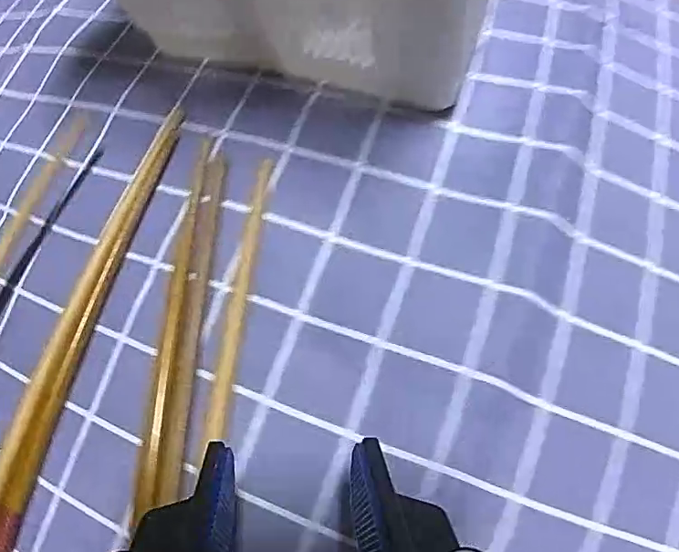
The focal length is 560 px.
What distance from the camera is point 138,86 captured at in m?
0.216

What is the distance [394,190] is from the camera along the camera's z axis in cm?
18.1

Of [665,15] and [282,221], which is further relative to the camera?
[665,15]

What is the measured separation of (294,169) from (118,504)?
0.403 ft

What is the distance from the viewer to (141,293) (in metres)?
0.177

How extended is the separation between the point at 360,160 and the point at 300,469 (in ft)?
0.333

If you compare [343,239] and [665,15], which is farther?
[665,15]

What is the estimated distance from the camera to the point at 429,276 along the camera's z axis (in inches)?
6.63

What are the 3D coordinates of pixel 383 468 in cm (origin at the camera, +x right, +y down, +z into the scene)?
(1.0, 4.0, 11.2)

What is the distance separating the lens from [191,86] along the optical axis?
0.211 m

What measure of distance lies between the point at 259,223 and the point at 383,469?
9.7 centimetres

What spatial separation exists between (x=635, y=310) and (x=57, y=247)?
0.199m

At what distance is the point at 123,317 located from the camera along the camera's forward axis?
174 millimetres

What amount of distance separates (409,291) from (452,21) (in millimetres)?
82

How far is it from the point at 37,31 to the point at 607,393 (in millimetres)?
301

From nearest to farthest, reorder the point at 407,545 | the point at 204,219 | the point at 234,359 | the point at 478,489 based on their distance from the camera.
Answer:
1. the point at 407,545
2. the point at 478,489
3. the point at 234,359
4. the point at 204,219

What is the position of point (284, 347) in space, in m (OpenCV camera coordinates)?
(-0.016, 0.021, 0.165)

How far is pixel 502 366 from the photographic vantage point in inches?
6.11

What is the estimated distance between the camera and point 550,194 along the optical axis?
6.89 inches

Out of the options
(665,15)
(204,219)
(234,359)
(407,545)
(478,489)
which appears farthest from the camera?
(665,15)

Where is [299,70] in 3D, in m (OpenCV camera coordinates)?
(-0.014, -0.077, 0.200)

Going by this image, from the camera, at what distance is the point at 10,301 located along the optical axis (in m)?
0.182

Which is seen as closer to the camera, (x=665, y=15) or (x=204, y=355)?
(x=204, y=355)
